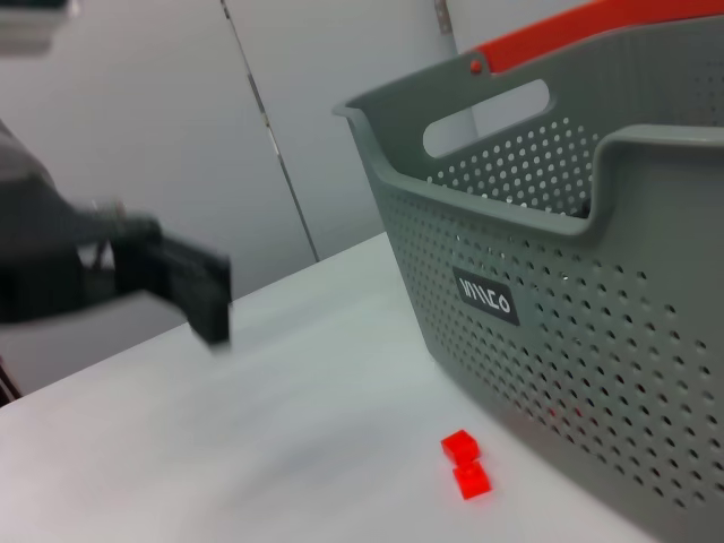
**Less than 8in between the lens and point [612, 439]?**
No.

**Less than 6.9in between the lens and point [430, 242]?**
No.

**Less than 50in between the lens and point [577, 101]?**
Yes.

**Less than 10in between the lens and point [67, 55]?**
No.

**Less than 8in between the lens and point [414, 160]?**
No.

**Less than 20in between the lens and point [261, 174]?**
No.

